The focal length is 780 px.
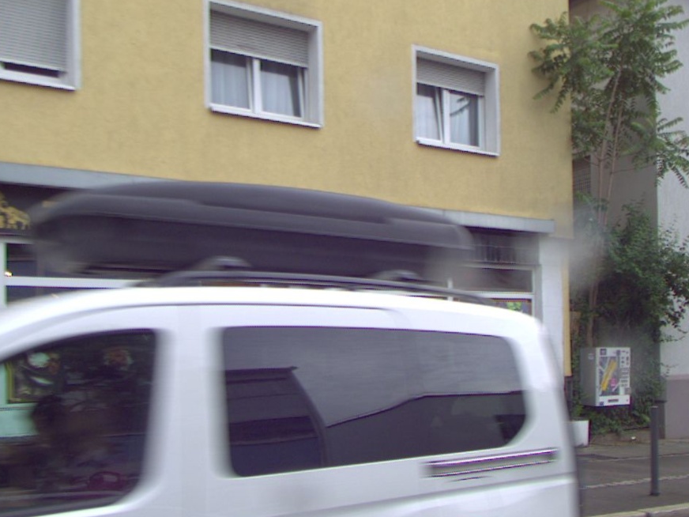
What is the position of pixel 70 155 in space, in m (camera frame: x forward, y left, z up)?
(9.42, 3.31, 1.19)

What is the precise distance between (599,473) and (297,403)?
5.03ft

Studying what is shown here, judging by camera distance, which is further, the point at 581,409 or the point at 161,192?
the point at 161,192

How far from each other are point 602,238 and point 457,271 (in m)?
11.8

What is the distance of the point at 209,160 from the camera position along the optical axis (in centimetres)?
1047

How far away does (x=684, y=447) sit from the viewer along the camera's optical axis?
512 inches

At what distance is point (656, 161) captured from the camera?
1485 cm

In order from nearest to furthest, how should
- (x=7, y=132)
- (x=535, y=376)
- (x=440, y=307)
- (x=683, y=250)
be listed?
(x=440, y=307) → (x=535, y=376) → (x=7, y=132) → (x=683, y=250)

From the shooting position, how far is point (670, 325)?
52.3ft

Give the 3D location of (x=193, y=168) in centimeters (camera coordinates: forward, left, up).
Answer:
(1031, 199, 111)

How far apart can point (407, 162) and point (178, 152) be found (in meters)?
3.78

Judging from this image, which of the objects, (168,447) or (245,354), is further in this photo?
(168,447)

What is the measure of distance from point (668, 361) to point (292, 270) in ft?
47.1

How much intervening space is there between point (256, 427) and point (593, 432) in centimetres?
158

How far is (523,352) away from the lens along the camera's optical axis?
339 centimetres

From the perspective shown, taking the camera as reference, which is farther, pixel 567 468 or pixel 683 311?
pixel 683 311

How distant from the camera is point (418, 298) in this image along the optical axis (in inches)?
124

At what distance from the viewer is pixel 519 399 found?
10.3 feet

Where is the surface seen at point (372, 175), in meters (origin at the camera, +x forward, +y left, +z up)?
(11.94, -0.41, 1.17)

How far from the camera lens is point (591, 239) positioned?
14.8 m

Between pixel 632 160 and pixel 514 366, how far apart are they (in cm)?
1151

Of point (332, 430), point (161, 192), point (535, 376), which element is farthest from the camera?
point (161, 192)

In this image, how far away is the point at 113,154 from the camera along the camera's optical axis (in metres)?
9.73
